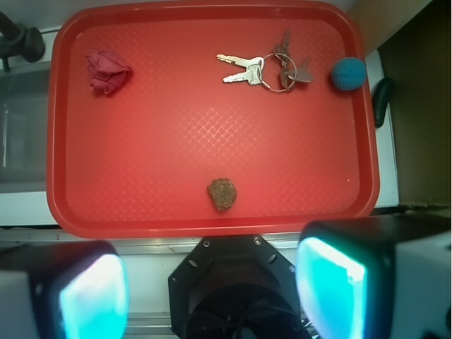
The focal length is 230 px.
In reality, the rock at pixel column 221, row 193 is 0.03m wide.
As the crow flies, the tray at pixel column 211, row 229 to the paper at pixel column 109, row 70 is 0.23m.
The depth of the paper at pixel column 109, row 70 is 0.28m.
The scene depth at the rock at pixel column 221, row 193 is 0.27m.
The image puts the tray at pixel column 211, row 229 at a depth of 0.27m.
